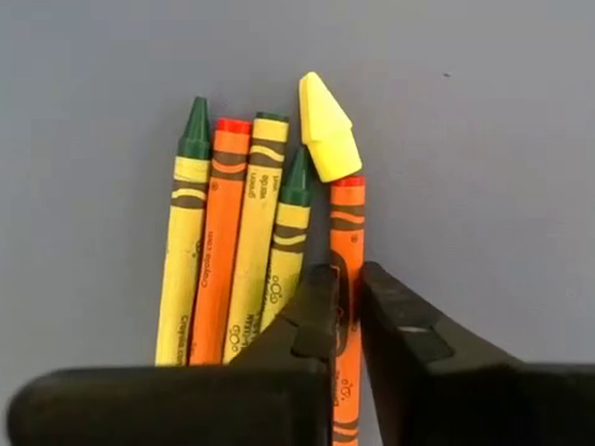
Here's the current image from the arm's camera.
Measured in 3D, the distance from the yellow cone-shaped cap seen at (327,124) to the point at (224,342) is 60 millimetres.
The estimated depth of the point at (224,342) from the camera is 104 millimetres.
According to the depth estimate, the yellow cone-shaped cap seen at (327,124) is 94 millimetres from the camera.
